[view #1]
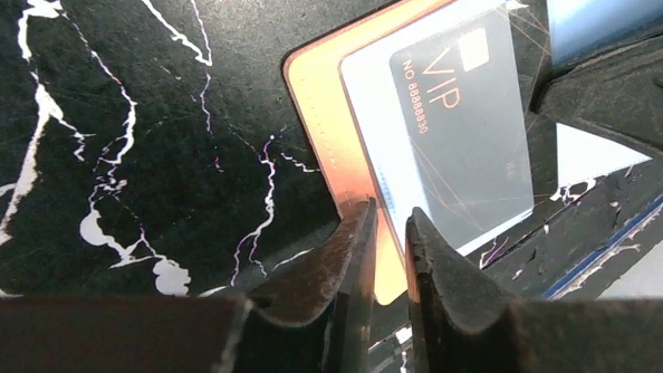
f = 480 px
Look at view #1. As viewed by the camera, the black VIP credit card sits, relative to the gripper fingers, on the right.
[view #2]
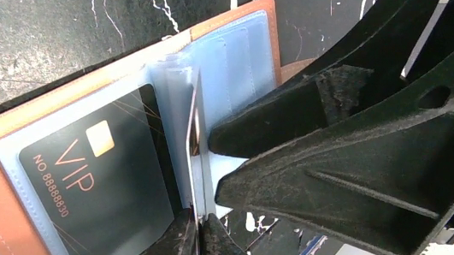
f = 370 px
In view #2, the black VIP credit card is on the left.
